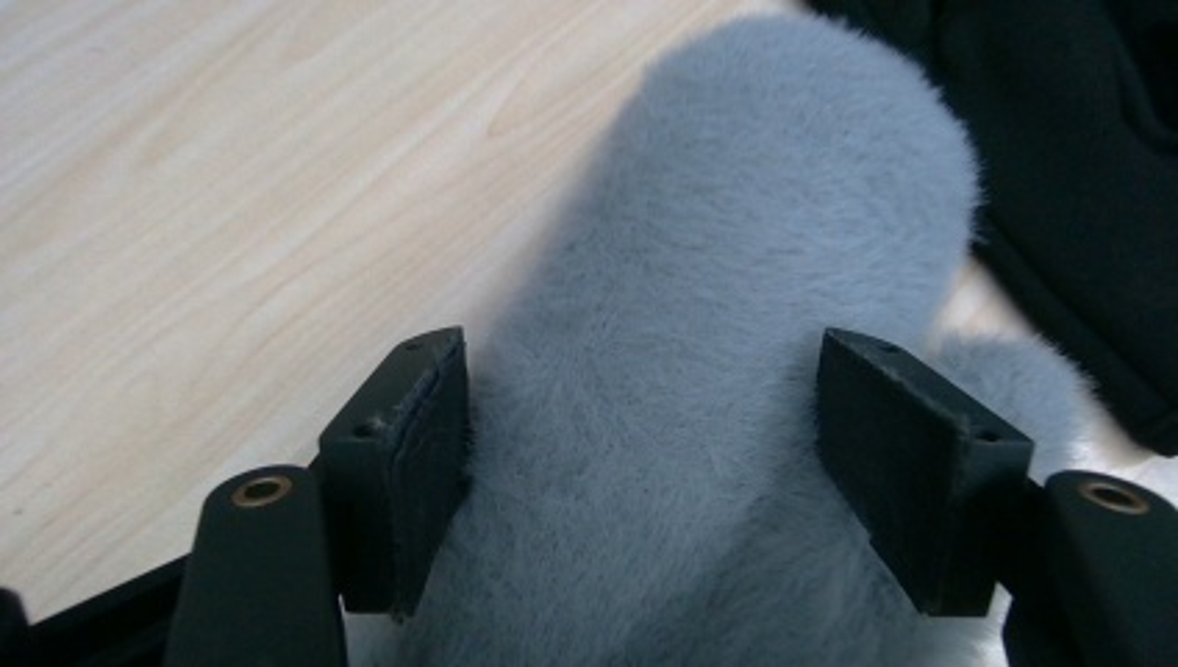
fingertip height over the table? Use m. The drop is 0.019 m.
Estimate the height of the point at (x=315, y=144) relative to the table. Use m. It's 0.000 m up.
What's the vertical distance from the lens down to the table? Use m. The camera is at 0.127 m.
